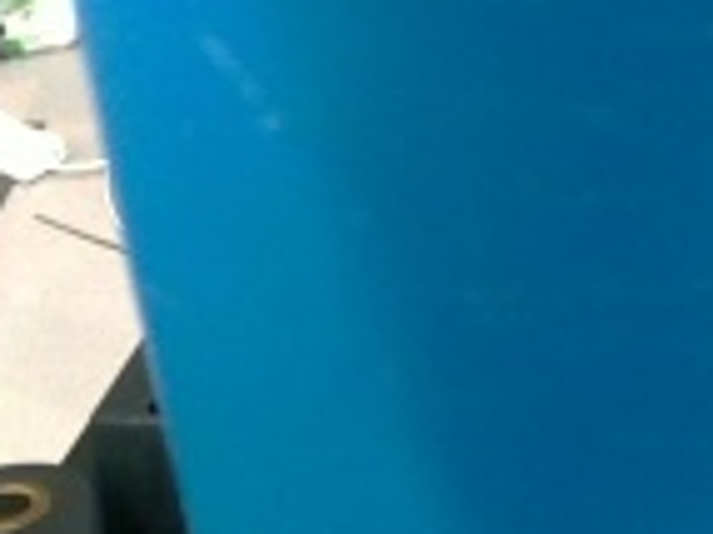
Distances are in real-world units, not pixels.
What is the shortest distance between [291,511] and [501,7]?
0.090ft

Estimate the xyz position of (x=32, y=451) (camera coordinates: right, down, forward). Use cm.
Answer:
(-39.4, 22.7, 138.4)

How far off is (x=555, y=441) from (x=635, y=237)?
0.010 m

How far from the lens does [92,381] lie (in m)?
1.472

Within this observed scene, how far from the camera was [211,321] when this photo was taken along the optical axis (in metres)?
0.048

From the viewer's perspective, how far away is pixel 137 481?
0.085 m

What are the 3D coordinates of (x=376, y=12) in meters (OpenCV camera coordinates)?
(0.001, -0.009, 0.037)

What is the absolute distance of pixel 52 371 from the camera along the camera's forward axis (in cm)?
150.0

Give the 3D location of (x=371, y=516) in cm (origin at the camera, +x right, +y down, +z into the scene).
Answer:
(0.1, 1.1, 5.0)

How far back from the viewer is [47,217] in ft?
5.950

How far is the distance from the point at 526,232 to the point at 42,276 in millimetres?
1705

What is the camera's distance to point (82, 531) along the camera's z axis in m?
0.077

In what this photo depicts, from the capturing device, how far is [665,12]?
35mm

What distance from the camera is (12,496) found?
0.268 ft

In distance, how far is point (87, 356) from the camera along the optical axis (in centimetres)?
151.6
